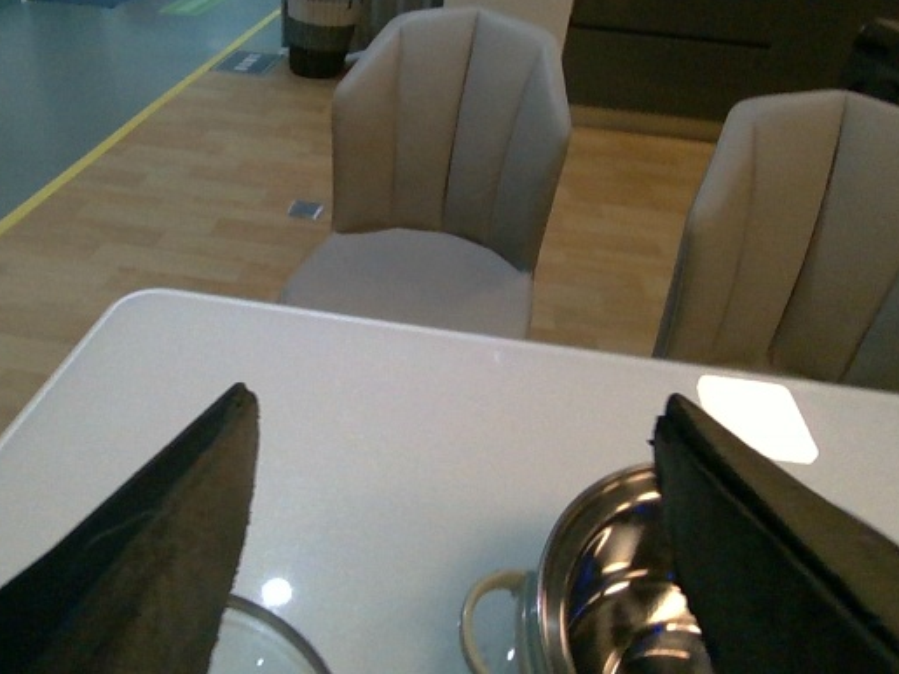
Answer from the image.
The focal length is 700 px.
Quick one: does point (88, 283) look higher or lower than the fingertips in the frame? Higher
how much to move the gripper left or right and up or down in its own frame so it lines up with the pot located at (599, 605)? 11.6 cm right, then 31.4 cm down
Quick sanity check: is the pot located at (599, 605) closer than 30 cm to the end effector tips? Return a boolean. False
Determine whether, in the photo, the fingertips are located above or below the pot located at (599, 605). Above
